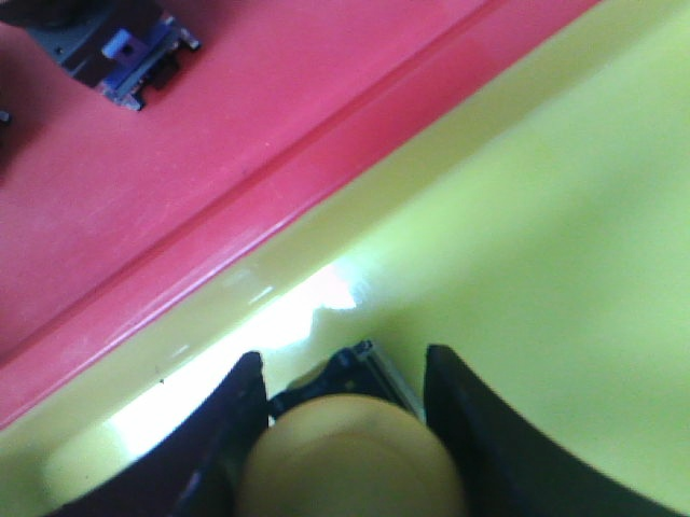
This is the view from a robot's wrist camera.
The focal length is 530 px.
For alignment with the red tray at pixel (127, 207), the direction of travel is left.
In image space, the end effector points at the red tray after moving up.
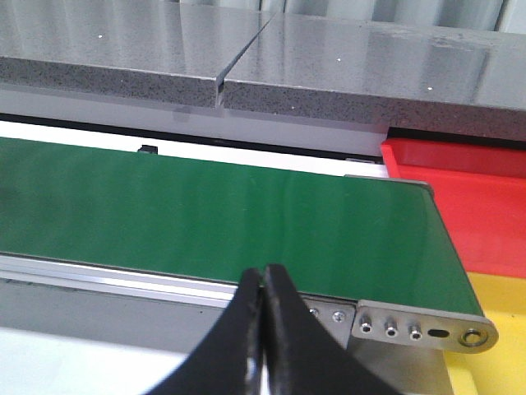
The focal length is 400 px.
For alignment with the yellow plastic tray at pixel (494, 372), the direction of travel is right.
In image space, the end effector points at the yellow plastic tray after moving down.
